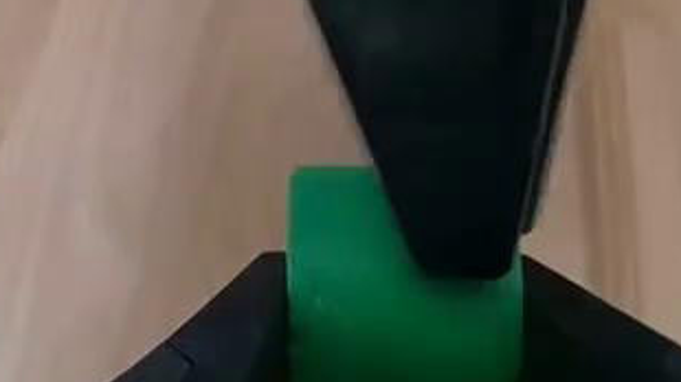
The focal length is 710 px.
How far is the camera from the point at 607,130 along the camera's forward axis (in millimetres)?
267

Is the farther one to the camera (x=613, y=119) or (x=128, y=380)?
(x=613, y=119)

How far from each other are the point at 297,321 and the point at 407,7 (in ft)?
0.13

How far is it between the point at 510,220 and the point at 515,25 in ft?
0.07

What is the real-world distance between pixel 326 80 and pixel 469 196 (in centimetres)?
16.4

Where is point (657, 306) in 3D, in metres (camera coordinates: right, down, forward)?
(0.105, 0.038, 0.237)

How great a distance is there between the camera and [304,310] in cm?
8.8

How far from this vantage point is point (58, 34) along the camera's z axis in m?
0.22

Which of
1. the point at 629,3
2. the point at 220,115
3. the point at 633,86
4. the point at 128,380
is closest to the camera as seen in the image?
the point at 128,380

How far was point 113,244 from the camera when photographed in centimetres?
19.3

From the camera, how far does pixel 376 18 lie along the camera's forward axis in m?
0.08

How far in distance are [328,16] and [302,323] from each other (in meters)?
0.04

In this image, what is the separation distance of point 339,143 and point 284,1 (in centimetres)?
5.9

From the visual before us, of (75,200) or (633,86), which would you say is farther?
(633,86)

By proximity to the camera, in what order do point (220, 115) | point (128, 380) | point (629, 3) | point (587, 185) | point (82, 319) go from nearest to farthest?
point (128, 380), point (82, 319), point (220, 115), point (587, 185), point (629, 3)

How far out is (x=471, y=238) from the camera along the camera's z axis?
0.08 m

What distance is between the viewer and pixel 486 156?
7.9 centimetres

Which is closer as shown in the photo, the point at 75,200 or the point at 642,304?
the point at 75,200

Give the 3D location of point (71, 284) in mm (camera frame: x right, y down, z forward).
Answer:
(-70, 24, 185)

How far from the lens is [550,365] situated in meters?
0.08

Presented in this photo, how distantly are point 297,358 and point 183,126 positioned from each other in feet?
0.46

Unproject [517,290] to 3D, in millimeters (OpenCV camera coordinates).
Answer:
(23, 13, 93)

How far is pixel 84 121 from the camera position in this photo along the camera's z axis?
8.13 inches
